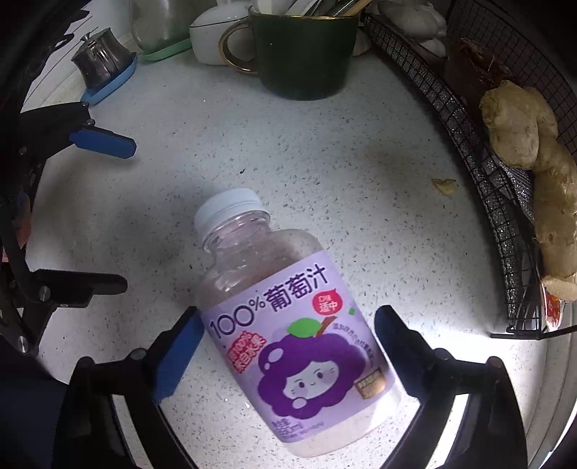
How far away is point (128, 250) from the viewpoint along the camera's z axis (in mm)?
185

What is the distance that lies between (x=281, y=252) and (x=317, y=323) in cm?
3.9

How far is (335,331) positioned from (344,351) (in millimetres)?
11

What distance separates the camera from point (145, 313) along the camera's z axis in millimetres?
167

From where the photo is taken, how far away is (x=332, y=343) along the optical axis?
3.68 inches

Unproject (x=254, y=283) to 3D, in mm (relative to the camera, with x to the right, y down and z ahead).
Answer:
(-17, 18, 102)

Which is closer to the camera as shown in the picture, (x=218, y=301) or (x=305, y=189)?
(x=218, y=301)

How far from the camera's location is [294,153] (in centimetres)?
21.5

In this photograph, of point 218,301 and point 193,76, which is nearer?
point 218,301

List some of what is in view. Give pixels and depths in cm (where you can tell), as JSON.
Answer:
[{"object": "white cap", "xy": [227, 209]}, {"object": "dark green mug", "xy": [307, 54]}, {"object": "grape juice bottle", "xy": [289, 325], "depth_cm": 9.6}, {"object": "small yellowish scrap", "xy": [444, 186], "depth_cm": 20.6}, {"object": "black wire basket", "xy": [480, 152]}, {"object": "speckled white counter", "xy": [361, 144]}]

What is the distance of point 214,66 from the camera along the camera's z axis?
0.857 ft

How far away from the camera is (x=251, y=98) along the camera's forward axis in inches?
9.33

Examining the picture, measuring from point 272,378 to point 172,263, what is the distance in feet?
0.47

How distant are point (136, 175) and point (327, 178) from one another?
0.22m

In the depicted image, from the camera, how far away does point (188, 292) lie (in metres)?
0.17

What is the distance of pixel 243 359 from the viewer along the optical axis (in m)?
0.10

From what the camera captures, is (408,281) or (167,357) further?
(408,281)

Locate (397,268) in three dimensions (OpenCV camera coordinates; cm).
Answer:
(10.2, 2.2, 18.9)
